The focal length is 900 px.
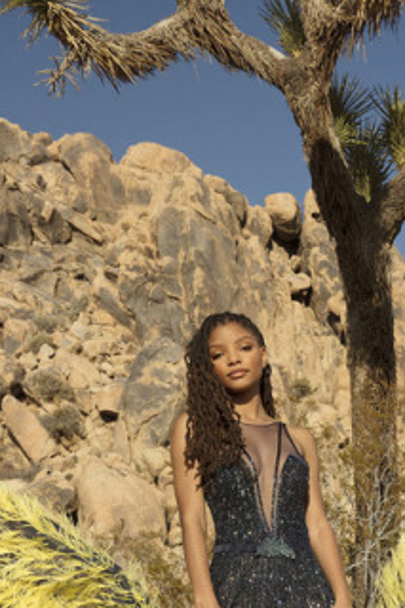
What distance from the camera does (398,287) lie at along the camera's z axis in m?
30.7

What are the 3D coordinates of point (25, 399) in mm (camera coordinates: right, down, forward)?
(-4082, 2252, 21137)

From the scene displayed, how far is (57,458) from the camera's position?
762 inches

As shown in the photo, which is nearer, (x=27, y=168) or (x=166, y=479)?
(x=166, y=479)

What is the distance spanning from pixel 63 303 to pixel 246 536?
2360 cm

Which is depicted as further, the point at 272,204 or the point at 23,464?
the point at 272,204

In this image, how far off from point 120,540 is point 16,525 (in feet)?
28.9

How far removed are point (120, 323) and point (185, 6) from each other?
1828cm

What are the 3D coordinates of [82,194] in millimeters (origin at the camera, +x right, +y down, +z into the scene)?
(-3770, -3385, 29787)

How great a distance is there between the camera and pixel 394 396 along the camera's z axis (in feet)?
22.1

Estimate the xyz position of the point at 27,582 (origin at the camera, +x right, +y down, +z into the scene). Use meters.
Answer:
(-0.49, 0.77, 2.46)

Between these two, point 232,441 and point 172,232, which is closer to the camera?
point 232,441

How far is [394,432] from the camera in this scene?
647 cm

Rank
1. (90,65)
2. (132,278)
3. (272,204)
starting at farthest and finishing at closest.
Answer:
1. (272,204)
2. (132,278)
3. (90,65)

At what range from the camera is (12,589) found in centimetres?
244

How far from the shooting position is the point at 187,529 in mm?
2716

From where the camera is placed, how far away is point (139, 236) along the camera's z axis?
28.4 metres

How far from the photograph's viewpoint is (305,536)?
2.77 metres

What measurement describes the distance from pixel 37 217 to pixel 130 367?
687 cm

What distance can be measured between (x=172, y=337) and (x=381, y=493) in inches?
740

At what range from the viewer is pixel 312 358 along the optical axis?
95.0 ft

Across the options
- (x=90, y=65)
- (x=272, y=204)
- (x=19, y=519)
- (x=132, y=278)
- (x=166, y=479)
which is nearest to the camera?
(x=19, y=519)

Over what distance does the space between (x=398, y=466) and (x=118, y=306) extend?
20.2m
